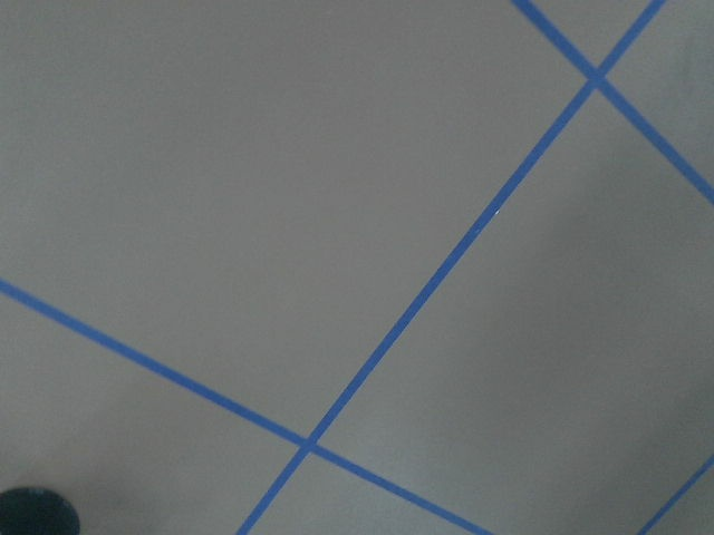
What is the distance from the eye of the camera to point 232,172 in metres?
0.399

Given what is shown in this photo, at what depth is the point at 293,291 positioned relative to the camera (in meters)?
0.438

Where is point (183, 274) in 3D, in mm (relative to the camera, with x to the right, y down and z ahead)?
(-140, 4, 419)

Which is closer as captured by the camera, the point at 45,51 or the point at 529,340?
the point at 45,51

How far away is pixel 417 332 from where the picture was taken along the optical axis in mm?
468

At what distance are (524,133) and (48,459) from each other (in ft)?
1.628

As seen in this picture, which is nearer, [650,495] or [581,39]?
[581,39]

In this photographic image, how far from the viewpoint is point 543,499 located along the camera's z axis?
55.6 centimetres

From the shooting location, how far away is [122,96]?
37.0 centimetres

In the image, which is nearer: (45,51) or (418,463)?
(45,51)

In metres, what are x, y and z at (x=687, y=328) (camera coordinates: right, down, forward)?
(0.326, 0.058, 0.509)

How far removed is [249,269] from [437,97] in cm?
20.3

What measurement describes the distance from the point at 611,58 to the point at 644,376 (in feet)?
1.014

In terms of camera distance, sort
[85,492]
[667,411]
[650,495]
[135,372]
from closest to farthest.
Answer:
[135,372] < [85,492] < [667,411] < [650,495]

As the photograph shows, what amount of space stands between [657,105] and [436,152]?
7.49 inches

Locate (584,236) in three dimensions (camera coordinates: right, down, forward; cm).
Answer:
(20.2, -2.9, 46.0)

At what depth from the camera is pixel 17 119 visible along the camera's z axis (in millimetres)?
365

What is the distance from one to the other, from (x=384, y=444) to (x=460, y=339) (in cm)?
12.8

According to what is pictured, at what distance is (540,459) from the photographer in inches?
21.16

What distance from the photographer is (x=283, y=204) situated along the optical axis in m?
0.412

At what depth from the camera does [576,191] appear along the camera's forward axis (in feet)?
1.457

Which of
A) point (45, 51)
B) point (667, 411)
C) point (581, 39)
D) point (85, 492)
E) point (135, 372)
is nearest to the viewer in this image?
point (45, 51)

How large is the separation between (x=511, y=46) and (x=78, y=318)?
403 mm
